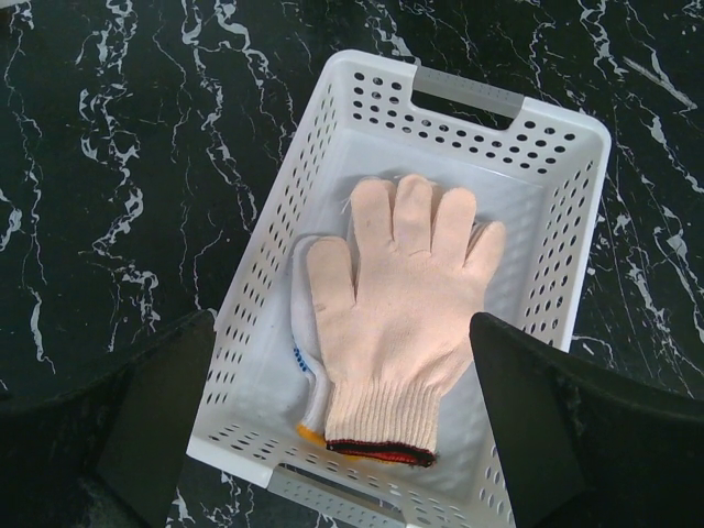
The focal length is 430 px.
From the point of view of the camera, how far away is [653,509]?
2.53 inches

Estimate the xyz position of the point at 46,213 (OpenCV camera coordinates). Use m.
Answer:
(-0.263, -0.048, 0.379)

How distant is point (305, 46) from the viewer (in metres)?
0.422

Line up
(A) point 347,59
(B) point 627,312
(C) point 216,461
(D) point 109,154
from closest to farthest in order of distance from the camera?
(C) point 216,461, (A) point 347,59, (B) point 627,312, (D) point 109,154

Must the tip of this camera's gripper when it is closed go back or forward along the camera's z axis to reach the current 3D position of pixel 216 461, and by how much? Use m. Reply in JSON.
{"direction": "forward", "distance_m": 0.094}

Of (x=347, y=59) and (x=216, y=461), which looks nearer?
(x=216, y=461)

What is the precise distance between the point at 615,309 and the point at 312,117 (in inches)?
11.19

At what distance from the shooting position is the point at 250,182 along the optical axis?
38.3 centimetres

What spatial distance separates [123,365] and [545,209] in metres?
0.353

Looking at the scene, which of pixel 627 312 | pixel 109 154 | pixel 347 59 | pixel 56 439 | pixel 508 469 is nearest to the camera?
pixel 56 439

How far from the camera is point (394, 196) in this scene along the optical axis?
34.9 centimetres

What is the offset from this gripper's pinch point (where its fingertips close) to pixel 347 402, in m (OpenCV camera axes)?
(0.003, 0.075, 0.151)

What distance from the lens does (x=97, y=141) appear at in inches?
15.64

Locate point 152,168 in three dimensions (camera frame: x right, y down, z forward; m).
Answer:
(-0.173, -0.090, 0.388)

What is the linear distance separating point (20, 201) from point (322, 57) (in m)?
0.308

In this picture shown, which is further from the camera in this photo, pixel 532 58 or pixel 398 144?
pixel 532 58

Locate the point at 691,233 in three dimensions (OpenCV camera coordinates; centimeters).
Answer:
(29.7, -2.9, 36.3)

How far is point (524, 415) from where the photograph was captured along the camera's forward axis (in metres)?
0.105

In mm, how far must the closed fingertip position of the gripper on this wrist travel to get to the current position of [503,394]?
57

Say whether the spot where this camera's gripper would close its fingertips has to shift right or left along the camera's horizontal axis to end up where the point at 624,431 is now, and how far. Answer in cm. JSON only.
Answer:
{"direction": "right", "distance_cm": 4.5}

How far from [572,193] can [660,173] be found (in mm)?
129

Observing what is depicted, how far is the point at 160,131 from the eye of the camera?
39.9 centimetres

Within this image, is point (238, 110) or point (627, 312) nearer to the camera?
point (627, 312)

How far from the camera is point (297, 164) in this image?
12.06 inches

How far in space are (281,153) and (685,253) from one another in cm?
35.8

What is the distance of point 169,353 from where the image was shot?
113 mm

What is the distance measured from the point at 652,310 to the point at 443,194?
0.646ft
